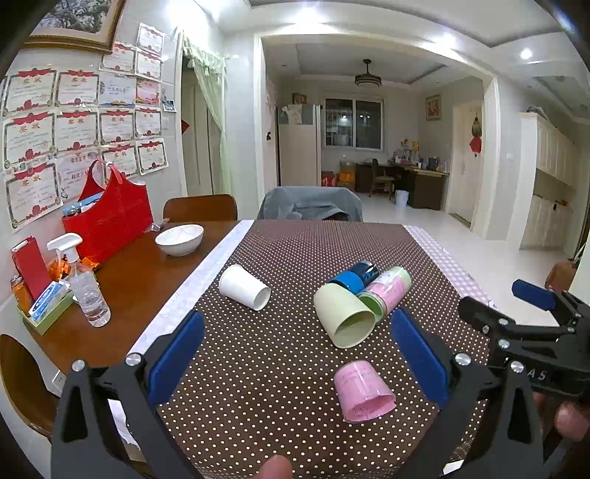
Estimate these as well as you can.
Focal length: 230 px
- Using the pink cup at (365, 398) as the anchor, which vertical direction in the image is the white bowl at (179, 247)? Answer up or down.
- up
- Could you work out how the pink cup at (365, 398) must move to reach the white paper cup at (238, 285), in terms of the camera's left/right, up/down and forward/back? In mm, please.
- 188 mm left; 95 mm up; 220 mm forward
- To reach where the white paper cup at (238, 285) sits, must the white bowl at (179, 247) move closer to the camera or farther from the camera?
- closer
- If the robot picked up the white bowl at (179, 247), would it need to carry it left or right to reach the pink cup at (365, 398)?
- right
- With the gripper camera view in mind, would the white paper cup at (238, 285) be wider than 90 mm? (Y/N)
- N
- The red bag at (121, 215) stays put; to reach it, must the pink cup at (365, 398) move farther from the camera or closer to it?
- farther
